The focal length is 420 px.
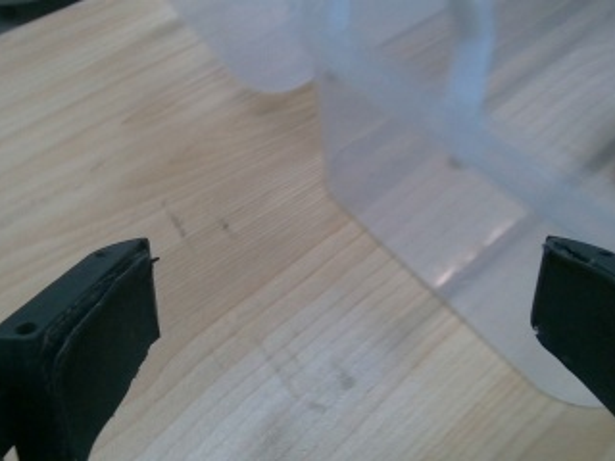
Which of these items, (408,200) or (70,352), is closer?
(70,352)

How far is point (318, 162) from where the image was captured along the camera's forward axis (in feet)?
0.802

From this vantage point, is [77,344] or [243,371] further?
[243,371]

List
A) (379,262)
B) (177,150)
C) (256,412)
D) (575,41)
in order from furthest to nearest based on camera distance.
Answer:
1. (575,41)
2. (177,150)
3. (379,262)
4. (256,412)

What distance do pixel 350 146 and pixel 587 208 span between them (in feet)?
0.420

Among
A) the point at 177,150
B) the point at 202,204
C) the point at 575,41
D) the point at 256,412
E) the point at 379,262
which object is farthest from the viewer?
the point at 575,41

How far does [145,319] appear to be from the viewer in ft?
0.287

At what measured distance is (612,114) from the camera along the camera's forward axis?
0.817ft

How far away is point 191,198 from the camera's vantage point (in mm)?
235

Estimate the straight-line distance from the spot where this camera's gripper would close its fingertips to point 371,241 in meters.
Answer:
0.102

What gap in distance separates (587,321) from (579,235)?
0.483 feet

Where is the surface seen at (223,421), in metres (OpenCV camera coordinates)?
(-0.034, 0.079, 0.170)

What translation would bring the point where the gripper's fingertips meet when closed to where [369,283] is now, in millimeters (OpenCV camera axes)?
(23, 18, 87)

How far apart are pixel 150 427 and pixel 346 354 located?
0.087 metres

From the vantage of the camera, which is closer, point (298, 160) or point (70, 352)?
point (70, 352)

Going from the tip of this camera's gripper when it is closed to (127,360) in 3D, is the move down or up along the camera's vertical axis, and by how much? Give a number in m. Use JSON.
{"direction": "down", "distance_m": 0.018}

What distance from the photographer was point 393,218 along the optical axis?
0.220 meters

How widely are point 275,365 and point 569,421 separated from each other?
0.118 m

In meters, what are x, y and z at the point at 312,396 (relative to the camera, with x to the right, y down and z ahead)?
(0.002, 0.069, 0.174)

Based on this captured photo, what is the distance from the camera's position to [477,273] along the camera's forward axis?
0.199m

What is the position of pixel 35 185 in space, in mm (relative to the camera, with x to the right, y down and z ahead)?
(-166, -28, 249)

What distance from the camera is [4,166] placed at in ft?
0.852

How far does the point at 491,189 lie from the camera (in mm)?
226

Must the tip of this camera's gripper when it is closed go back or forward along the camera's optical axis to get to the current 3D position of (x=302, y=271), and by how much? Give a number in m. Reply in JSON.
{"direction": "forward", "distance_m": 0.092}

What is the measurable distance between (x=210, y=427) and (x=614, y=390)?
142 millimetres

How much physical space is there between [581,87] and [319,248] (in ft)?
0.657

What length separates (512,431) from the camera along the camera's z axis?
0.162m
